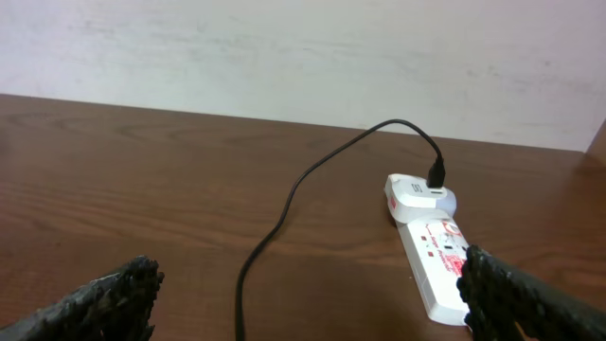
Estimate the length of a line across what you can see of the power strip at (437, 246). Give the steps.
Real span ≈ 15.1 cm
Endpoints: (412, 176), (464, 320)
Span in pixels = √((464 − 412)² + (320 − 176)²) = 153 px
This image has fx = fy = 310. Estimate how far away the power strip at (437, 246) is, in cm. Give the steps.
Depth = focal length × real span ÷ span in pixels = 310 × 15.1 ÷ 153 = 30.6 cm
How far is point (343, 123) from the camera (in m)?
0.618
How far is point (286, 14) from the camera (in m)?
0.521
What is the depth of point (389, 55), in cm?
54.9
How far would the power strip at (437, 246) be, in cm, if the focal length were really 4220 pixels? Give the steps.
Depth = focal length × real span ÷ span in pixels = 4220 × 15.1 ÷ 153 = 416.5 cm
